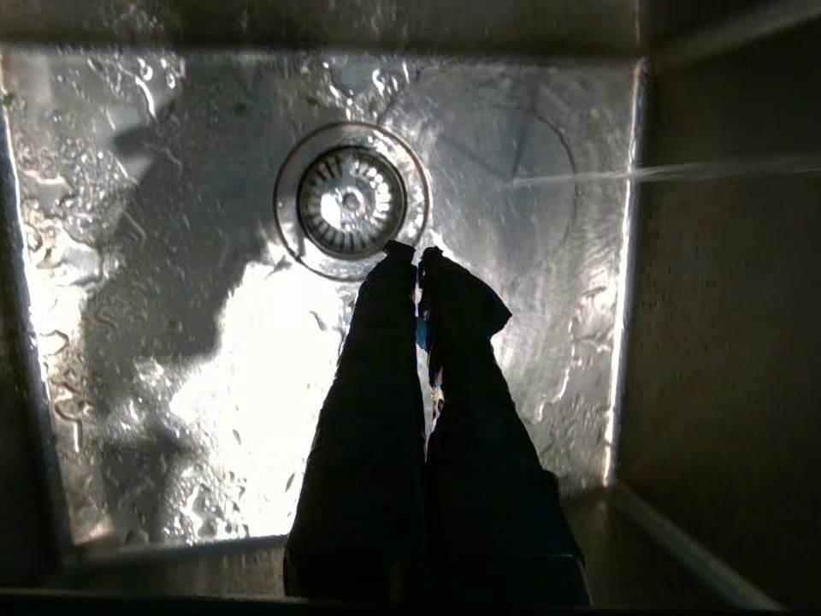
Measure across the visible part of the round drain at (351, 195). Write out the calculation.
Actual size ~ 11.6 cm
Edge pixels: (284, 240), (413, 156)
Apparent size = sqrt((413 - 284)**2 + (240 - 156)**2) = 154 px
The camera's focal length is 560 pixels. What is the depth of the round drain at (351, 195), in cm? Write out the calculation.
Distance from the camera = focal length * actual size / apparent size = 560 * 11.6 / 154 = 42.2 cm
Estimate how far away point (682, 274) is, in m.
0.420
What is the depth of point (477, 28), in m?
0.384
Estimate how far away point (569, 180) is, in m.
0.451
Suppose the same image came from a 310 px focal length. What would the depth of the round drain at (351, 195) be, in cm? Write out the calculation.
Distance from the camera = focal length * actual size / apparent size = 310 * 11.6 / 154 = 23.4 cm
